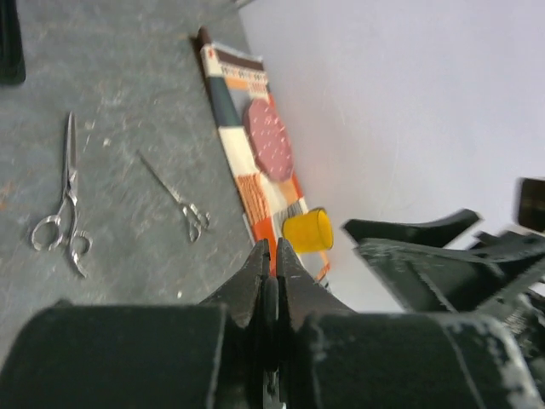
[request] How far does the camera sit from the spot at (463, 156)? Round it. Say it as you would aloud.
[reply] seventy-one centimetres
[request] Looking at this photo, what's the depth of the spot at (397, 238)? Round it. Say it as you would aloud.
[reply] thirty centimetres
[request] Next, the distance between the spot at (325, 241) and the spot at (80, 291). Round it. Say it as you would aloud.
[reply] forty-nine centimetres
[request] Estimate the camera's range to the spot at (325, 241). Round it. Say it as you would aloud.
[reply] seventy-one centimetres
